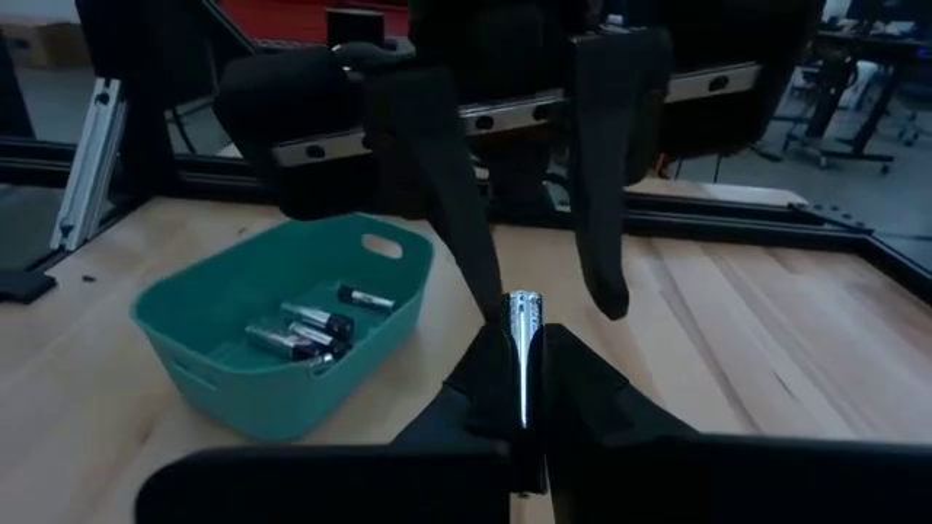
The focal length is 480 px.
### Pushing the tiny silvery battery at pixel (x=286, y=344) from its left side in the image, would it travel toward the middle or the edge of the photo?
the middle

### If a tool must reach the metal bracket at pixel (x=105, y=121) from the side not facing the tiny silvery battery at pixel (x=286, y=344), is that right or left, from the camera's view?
left

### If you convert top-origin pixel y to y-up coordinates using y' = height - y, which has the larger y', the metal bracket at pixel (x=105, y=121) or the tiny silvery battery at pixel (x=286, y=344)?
the metal bracket

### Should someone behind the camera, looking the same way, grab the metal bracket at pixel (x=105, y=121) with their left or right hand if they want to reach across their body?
right

